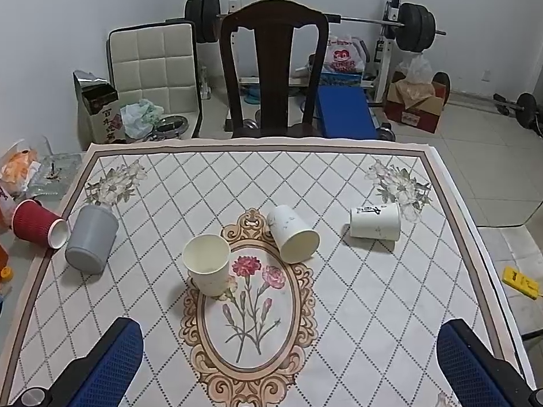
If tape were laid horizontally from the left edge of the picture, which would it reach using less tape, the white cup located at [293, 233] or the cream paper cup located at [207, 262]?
The cream paper cup

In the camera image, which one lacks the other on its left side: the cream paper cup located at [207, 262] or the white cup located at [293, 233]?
The cream paper cup

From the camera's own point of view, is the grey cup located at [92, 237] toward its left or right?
Left

